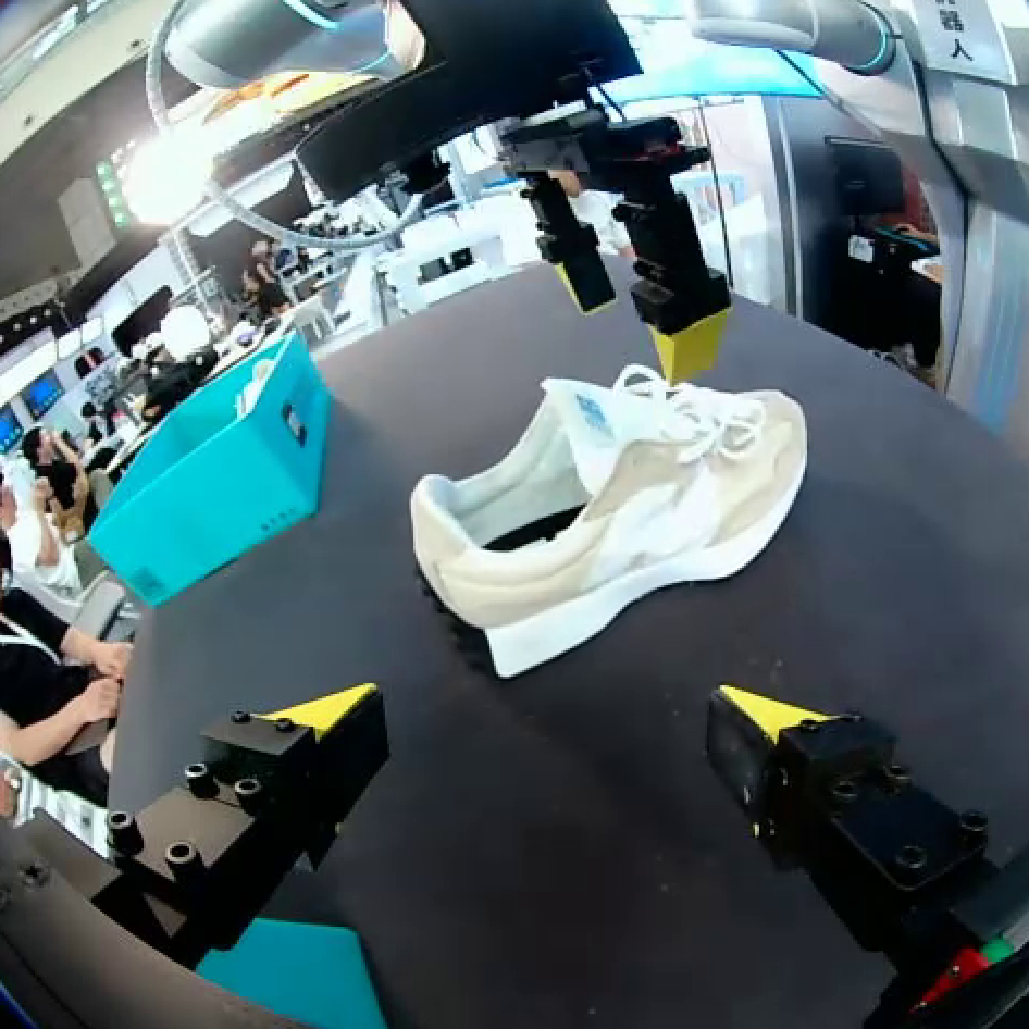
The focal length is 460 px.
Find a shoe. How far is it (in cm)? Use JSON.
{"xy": [618, 499], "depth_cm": 22.5}
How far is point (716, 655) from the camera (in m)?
0.247
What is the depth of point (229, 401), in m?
0.650
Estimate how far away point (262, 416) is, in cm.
40.5
